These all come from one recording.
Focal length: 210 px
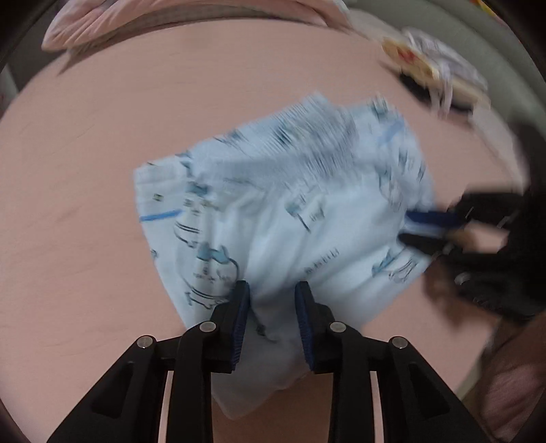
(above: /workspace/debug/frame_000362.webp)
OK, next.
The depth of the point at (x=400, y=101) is 299 mm.
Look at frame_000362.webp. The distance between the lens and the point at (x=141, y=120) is 204 mm.
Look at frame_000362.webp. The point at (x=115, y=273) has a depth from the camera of 140 mm.
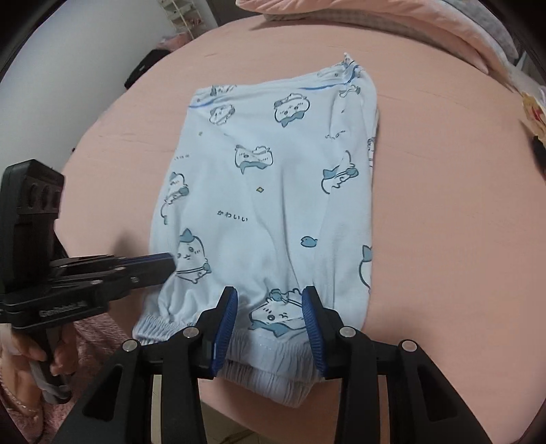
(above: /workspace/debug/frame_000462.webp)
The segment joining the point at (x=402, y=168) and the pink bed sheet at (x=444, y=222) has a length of 64 mm.
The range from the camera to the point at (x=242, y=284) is 150 mm.
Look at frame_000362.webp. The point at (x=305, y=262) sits 147 mm from the camera.
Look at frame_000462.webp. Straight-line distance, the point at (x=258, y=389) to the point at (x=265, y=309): 61 mm.
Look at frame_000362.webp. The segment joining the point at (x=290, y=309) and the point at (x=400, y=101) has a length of 419 mm.
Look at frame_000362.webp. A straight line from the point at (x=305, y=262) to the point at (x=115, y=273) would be 159 mm long.
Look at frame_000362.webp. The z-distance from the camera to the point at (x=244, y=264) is 142 mm.
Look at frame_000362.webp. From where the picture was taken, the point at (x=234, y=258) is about 141 mm away.
